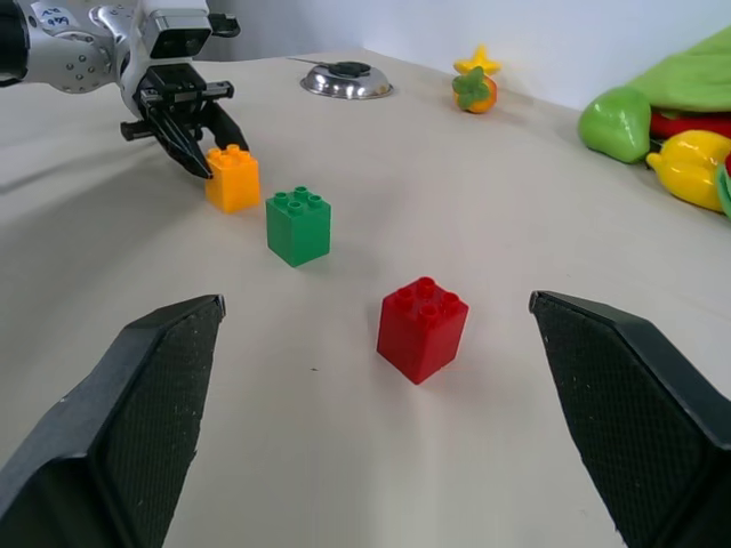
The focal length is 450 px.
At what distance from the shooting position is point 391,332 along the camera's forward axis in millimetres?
235

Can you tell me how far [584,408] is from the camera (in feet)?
0.266

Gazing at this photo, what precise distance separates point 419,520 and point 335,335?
0.360 ft

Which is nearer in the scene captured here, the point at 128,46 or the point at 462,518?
the point at 462,518

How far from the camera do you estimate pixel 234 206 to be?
360 mm

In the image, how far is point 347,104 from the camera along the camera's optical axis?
628 mm

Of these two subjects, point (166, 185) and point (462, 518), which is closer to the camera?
point (462, 518)

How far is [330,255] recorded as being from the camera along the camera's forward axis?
0.325 meters

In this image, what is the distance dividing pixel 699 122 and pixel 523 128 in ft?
0.632

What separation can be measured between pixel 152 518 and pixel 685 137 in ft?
1.868

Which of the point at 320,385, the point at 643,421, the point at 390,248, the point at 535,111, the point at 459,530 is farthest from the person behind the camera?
the point at 535,111

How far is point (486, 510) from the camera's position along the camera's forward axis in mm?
182

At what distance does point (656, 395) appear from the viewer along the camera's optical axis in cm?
6.4

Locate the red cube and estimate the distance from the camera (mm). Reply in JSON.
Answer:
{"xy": [424, 330], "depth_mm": 214}

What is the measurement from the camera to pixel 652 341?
2.80 inches

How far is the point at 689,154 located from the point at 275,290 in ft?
1.443

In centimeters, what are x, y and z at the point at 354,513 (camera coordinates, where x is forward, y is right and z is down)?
(17.8, -0.1, 9.6)

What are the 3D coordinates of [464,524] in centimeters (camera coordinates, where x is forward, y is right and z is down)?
(17.7, 4.2, 10.0)
